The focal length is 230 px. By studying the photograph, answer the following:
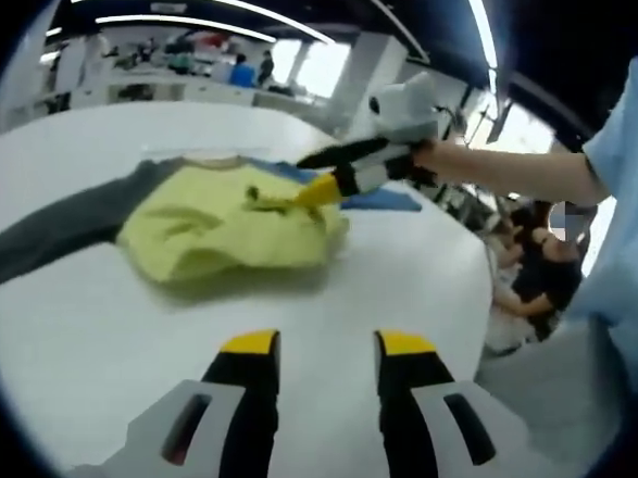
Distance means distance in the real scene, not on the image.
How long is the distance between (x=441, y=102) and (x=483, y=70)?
3.954ft

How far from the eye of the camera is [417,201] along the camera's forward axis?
0.626m

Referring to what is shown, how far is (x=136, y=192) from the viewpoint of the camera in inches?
8.83

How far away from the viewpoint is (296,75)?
15.116 feet

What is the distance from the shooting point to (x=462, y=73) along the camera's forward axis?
9.596ft

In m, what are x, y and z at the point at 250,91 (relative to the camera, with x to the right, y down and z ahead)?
(-0.727, -1.531, 1.984)

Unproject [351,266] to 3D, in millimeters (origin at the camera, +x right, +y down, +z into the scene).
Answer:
(40, 34, 284)

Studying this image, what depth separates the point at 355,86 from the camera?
3625 mm

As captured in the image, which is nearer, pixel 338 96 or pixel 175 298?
pixel 175 298

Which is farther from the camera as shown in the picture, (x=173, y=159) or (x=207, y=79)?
(x=207, y=79)

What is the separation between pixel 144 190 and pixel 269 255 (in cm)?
20.2

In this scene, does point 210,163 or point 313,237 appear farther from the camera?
point 210,163

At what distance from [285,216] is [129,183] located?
0.752 ft

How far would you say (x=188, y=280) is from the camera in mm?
181

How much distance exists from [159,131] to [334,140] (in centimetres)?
66.0

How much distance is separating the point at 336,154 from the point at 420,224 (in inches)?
11.88

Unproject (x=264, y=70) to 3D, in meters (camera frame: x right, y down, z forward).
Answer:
(-1.110, -3.348, 3.605)

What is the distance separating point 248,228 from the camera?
0.220 m

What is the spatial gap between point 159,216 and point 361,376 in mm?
258

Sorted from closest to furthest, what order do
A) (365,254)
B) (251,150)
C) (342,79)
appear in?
1. (365,254)
2. (251,150)
3. (342,79)

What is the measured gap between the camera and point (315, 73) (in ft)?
14.094

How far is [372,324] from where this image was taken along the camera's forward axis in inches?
8.69

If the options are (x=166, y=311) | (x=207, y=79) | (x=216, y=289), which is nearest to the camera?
(x=166, y=311)
